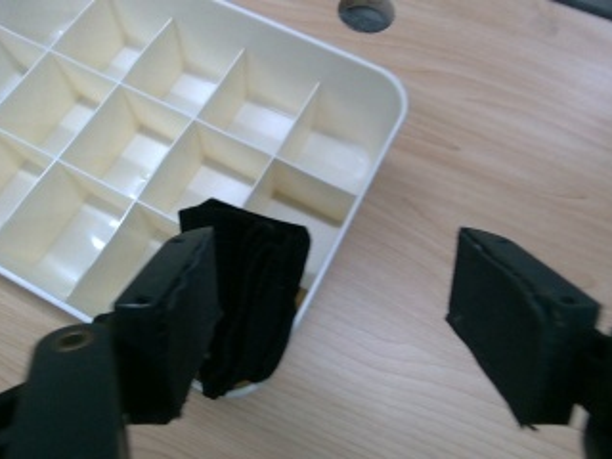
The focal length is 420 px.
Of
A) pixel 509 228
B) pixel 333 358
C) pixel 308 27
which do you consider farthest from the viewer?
pixel 308 27

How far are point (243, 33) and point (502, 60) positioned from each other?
22.0cm

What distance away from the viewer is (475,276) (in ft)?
0.296

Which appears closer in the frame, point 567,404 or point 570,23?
point 567,404

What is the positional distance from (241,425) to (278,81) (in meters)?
0.225

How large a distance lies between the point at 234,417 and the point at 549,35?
0.395m

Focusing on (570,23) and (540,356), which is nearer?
(540,356)

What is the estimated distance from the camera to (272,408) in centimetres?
25.0

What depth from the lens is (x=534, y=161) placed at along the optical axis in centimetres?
31.5

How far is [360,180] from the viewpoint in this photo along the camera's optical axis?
300 mm

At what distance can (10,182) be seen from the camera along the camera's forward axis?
0.289 m

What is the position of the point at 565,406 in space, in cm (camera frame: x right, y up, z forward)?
(4.5, -3.1, 7.2)

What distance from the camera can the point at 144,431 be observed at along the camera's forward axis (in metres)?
0.242

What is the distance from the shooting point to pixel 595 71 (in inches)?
13.69

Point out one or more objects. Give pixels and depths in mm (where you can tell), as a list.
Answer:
- black folded cloth (259, 287)
- white divided box (373, 87): 251 mm

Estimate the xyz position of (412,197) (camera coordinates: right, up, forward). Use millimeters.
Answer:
(76, 23, 301)

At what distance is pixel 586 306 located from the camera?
6.7 cm

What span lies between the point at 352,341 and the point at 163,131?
197 mm
